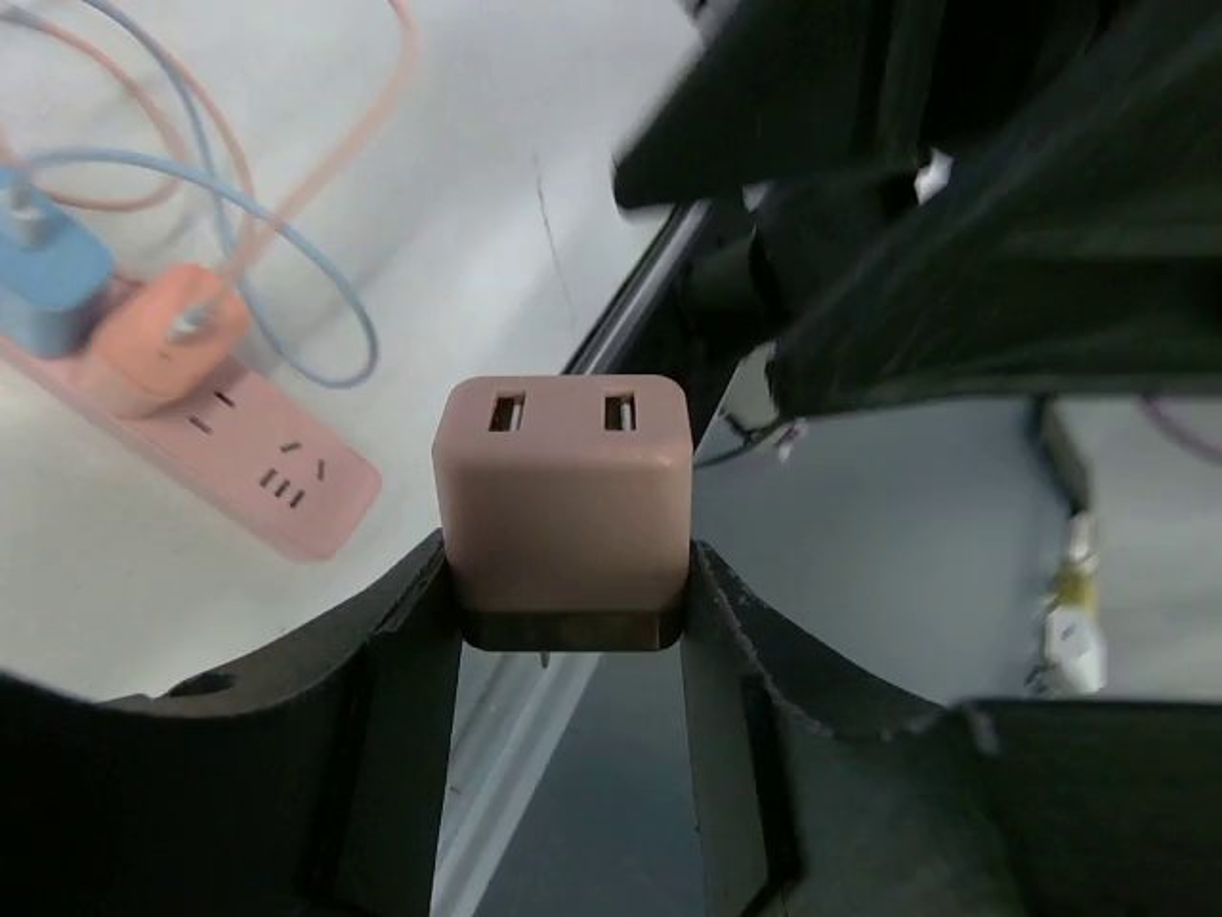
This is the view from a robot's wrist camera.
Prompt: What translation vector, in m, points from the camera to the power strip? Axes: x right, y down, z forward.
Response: -0.129, -0.001, 0.267

